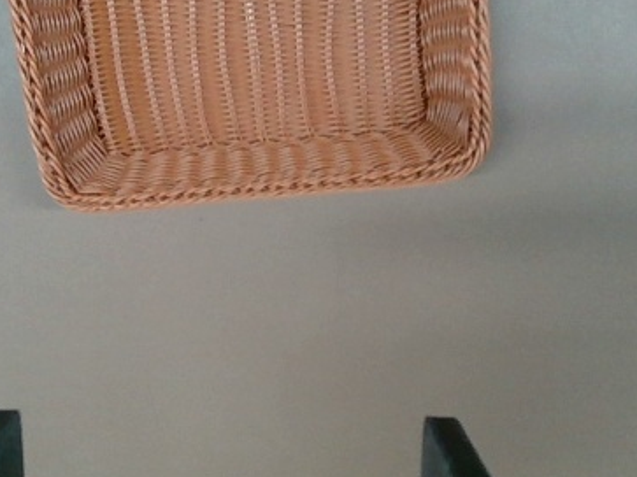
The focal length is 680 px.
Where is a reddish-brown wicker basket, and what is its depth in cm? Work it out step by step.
Pixel: (258, 23)
Edge pixels: (18, 49), (484, 3)
Apparent span = √((484 − 18)² + (49 − 3)²) = 468 px
Actual span ≈ 34.2 cm
Distance from the camera = focal length × actual span / apparent span = 680 × 34.2 / 468 = 49.7 cm
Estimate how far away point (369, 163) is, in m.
0.537
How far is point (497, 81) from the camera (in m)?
0.563
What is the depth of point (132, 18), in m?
0.551
